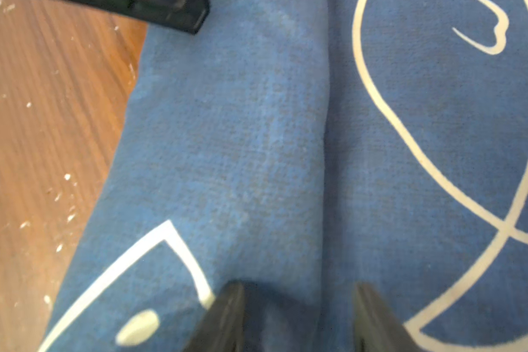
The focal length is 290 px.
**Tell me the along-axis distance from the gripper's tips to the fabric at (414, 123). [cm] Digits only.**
7.2

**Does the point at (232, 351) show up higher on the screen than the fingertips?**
no

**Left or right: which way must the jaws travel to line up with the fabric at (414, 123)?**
right

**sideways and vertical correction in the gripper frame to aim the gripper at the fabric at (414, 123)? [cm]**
6.9 to the right; 2.7 up

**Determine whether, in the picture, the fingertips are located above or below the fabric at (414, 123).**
below

